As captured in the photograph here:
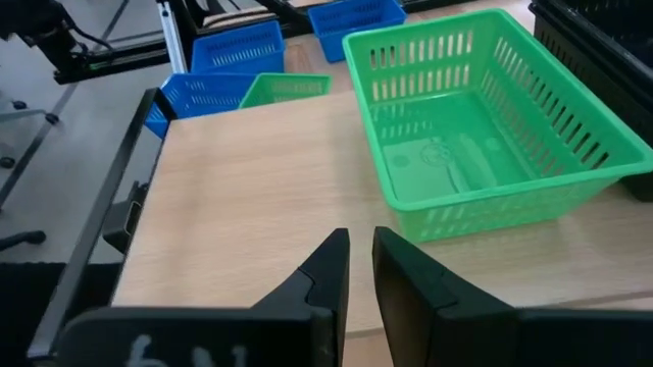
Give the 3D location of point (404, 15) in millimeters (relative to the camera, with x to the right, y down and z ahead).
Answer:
(133, -297, 584)

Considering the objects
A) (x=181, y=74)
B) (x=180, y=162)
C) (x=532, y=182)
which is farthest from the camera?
(x=181, y=74)

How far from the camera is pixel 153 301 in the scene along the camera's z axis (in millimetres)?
200

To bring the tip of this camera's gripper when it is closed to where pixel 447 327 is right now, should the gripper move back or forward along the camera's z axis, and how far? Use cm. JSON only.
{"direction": "back", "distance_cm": 5.5}

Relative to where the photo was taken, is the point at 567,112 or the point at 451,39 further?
the point at 451,39

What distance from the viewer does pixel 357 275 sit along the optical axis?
0.192 metres

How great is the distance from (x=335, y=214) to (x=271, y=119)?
118mm

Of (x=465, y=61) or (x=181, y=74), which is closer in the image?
(x=465, y=61)

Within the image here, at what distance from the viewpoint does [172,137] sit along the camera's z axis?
0.981 feet

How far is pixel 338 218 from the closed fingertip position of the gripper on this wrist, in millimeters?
109

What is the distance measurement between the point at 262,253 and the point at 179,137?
0.499 ft

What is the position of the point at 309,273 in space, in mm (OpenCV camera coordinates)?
(-4, 19, 73)

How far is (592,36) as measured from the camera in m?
0.191

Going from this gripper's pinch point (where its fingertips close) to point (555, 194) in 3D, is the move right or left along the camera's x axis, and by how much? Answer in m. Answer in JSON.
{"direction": "right", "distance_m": 0.091}

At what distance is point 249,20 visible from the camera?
710mm

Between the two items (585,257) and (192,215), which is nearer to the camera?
(585,257)

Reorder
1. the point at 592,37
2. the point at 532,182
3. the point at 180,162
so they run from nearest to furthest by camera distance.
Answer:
the point at 532,182 < the point at 592,37 < the point at 180,162

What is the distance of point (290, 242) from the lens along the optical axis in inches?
8.38

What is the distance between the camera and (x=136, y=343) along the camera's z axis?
3.5 centimetres

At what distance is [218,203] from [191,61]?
0.565 m

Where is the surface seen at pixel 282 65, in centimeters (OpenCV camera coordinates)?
(-8.5, -21.9, 61.4)

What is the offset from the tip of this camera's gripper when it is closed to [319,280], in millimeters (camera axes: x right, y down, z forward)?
(-12, 1, -39)

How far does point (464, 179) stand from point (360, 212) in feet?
0.234

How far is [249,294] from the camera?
195 millimetres

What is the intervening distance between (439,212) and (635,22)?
27.5 cm

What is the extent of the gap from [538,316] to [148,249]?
23.9cm

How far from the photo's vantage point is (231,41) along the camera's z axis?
0.650 metres
